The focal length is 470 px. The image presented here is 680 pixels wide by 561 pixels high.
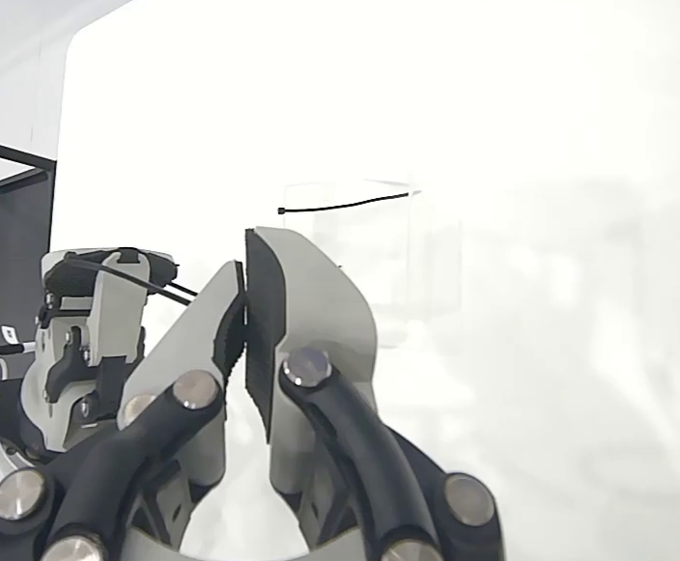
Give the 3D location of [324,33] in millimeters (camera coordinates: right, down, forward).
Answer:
(-13, -209, 373)

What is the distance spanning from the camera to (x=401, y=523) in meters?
0.068

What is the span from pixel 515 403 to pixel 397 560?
262mm

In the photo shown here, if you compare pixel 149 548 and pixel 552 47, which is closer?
pixel 149 548

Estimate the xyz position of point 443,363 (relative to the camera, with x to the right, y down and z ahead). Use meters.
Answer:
(0.065, 0.054, 0.323)

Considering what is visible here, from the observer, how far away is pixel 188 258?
0.423m

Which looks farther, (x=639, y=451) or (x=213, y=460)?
(x=639, y=451)

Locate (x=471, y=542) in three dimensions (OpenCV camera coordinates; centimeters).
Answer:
(1.8, 3.7, 7.2)

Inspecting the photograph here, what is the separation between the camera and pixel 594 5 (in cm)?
29.1

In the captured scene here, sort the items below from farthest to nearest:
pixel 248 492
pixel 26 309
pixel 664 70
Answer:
pixel 26 309 > pixel 248 492 > pixel 664 70

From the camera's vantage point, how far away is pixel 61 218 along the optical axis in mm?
520

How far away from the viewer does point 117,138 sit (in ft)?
1.587

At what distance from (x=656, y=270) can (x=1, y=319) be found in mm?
1190

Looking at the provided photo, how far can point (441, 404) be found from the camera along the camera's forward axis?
1.061 ft

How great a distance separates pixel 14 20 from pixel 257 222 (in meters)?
2.393

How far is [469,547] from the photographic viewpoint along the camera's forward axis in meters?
0.071

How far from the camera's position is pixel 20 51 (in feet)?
5.867

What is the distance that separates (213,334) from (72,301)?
160mm

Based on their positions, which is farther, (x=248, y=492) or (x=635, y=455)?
(x=248, y=492)

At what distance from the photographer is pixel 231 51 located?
416 millimetres

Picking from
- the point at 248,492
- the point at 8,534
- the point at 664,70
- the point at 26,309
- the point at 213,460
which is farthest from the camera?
the point at 26,309

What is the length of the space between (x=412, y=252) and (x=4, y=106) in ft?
7.504

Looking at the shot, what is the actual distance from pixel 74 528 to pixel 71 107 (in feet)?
2.019
